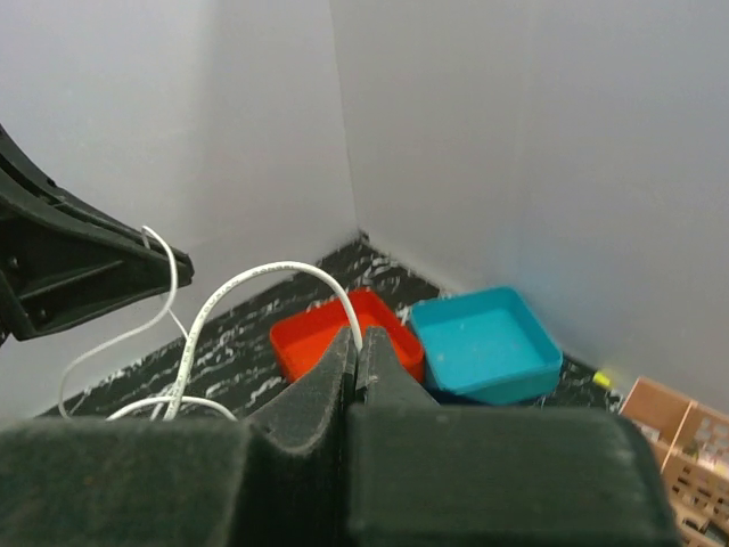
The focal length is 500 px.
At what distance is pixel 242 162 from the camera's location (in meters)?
0.852

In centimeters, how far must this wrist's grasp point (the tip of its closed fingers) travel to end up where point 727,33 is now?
51.2

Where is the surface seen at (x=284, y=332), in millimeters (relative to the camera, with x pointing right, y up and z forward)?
(-129, -95, 807)

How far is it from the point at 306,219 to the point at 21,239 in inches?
30.23

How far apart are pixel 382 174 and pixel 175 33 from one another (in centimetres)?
41.0

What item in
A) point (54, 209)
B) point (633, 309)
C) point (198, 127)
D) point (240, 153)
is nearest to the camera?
point (54, 209)

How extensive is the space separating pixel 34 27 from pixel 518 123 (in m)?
0.612

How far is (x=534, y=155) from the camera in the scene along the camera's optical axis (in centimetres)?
66.8

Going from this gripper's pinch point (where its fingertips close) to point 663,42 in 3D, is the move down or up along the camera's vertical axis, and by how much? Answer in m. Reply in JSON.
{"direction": "up", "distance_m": 0.255}

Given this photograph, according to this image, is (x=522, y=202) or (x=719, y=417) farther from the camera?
(x=522, y=202)

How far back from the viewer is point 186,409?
74.5cm

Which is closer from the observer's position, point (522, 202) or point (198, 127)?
point (522, 202)

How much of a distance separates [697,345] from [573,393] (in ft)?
0.578

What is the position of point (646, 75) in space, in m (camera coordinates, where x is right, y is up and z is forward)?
(0.302, 0.212, 0.514)

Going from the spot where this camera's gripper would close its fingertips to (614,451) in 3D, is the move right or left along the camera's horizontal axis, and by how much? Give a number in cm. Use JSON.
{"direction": "right", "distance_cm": 1.7}

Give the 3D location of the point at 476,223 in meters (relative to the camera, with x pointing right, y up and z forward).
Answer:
(0.186, 0.082, 0.810)

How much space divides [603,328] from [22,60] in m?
0.833

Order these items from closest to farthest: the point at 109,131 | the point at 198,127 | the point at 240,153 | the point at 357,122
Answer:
the point at 109,131 < the point at 198,127 < the point at 240,153 < the point at 357,122

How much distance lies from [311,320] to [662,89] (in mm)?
581

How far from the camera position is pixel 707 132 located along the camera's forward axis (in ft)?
1.612

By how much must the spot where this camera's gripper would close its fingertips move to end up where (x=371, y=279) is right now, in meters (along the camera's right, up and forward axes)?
(0.016, 0.007, 0.800)

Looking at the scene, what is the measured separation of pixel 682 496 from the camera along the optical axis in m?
0.547

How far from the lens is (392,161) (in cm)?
90.0

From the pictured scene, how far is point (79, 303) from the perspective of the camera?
26.3cm

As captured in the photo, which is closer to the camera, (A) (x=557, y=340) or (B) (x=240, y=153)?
(A) (x=557, y=340)

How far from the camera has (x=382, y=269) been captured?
3.191 ft

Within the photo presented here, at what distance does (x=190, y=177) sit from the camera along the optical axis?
0.806 metres
